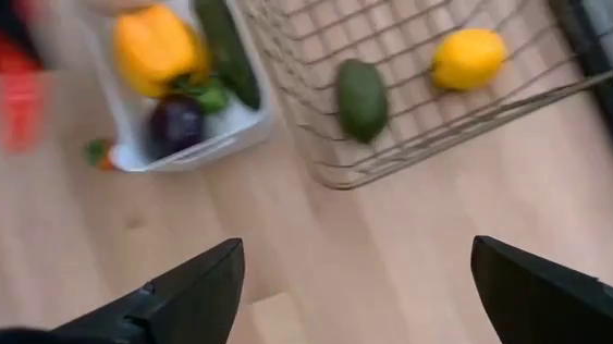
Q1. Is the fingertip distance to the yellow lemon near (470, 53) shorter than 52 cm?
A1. Yes

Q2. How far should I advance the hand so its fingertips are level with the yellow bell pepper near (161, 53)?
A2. ~8.9 in

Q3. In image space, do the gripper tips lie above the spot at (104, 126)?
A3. No

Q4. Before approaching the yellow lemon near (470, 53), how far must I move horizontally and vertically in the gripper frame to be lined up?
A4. Right 4.5 in; up 2.6 in

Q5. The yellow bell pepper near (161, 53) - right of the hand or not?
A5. No

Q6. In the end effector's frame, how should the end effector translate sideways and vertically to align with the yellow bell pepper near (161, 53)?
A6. Left 5.8 in; up 2.6 in

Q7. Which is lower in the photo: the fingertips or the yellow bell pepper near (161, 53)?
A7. The fingertips

